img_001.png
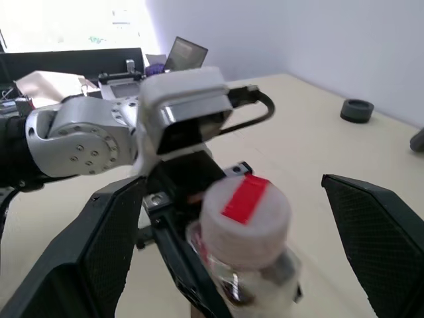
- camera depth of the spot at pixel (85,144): 21 centimeters.
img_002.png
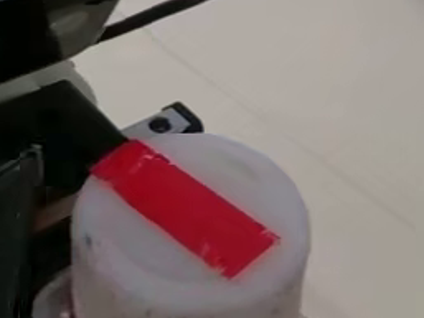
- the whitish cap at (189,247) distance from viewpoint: 10 centimeters.
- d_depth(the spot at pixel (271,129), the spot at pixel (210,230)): 32 centimeters.
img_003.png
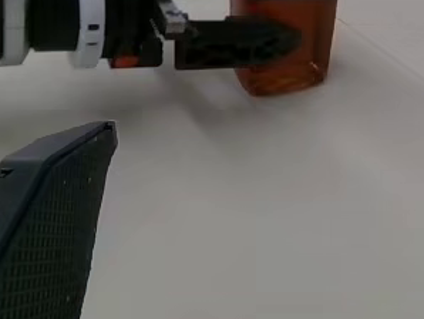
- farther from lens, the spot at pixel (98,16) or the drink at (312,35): The drink at (312,35).
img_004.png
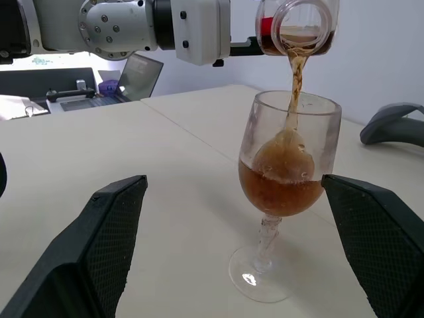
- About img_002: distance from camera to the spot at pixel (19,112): 16 centimeters.
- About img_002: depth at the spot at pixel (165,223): 10 centimeters.
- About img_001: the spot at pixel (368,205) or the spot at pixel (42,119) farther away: The spot at pixel (42,119).
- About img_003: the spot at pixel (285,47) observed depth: 29 centimeters.
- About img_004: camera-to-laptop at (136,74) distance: 100 centimeters.
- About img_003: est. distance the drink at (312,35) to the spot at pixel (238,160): 8 centimeters.
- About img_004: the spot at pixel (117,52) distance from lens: 24 centimeters.
